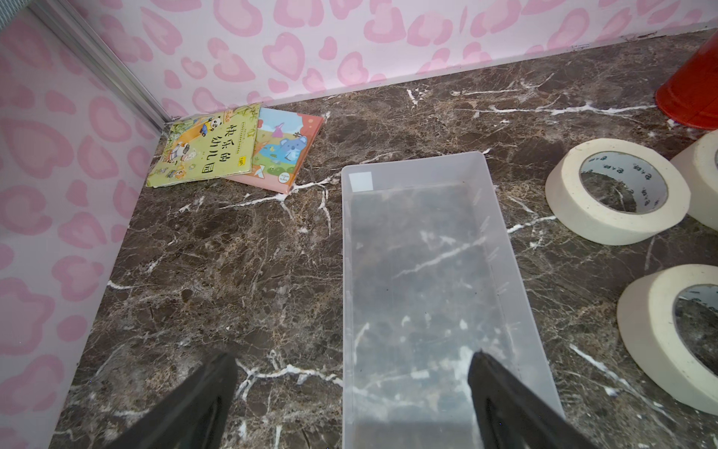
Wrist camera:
### How far away along the pointing direction is the storage box seen at 413,165 from the gripper fingertips?
[a] 16.3 cm
[b] 24.8 cm
[c] 57.0 cm
[d] 37.6 cm
b

### how much to move the arm left or right and up or down so it lines up with the storage box seen at 413,165
[a] right: 7.7 cm, then up: 0.6 cm
[b] left: 7.7 cm, then up: 0.6 cm
a

